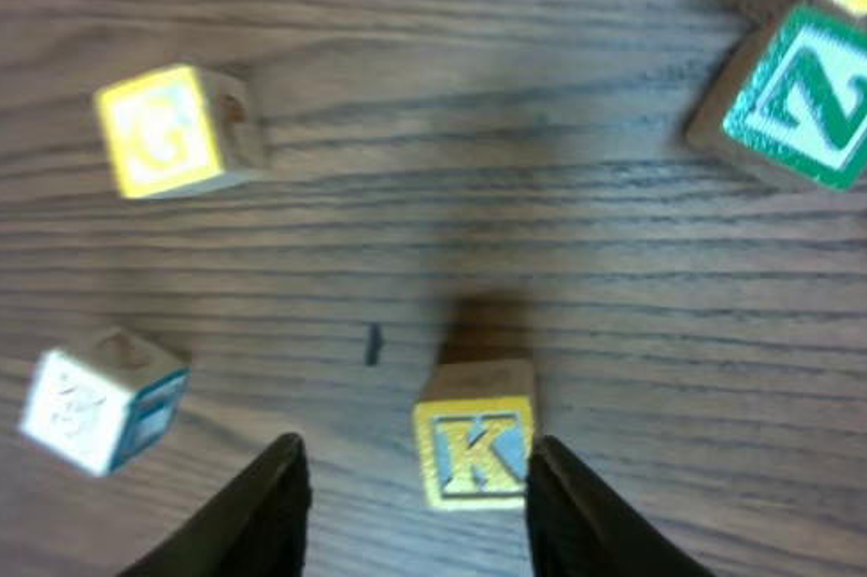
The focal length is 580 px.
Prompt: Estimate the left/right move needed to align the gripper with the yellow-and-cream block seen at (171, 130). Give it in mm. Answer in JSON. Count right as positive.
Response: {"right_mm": -64}

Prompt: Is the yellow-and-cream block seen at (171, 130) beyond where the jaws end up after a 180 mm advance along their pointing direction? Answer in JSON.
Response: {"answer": false}

